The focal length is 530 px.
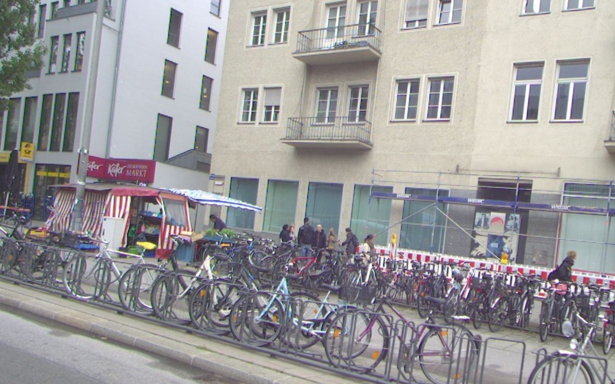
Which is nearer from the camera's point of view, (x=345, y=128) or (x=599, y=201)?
(x=599, y=201)

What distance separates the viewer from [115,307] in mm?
8424

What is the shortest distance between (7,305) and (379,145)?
1734cm

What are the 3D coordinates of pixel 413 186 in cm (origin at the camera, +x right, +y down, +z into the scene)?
(447, -23, 2200)

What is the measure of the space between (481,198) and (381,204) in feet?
14.5

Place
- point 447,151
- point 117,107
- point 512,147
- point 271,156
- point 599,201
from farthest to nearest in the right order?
point 117,107 > point 271,156 > point 447,151 > point 512,147 > point 599,201

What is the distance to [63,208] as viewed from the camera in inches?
789

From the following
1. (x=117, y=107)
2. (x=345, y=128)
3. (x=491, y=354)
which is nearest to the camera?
(x=491, y=354)

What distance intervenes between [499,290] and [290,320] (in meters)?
4.89

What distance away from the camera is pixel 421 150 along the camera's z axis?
22.0 meters

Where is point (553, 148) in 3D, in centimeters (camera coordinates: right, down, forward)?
(900, -156, 1864)

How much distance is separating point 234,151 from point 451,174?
41.1ft

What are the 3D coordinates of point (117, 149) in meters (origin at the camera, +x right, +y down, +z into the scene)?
(-11.73, -2.42, 35.85)

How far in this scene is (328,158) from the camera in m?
25.0

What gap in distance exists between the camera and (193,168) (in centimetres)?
3543

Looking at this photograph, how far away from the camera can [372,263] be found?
1241cm

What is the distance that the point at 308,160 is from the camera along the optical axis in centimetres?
2573

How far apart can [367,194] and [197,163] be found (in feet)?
51.2

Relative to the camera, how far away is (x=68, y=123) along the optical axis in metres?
35.7

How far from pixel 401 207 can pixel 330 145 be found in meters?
4.40

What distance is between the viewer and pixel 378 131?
77.1ft

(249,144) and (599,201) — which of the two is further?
(249,144)
